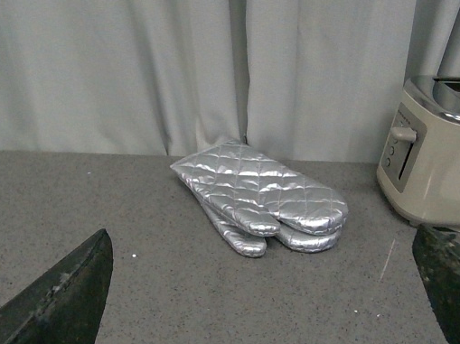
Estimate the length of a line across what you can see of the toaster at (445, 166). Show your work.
Real size ~ 22.3 cm
Edges: (445, 78), (445, 227)
Apparent size = 227 - 78 = 149 px
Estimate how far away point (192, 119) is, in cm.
67.6
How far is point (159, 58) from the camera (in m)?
0.61
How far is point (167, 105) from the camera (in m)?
0.66
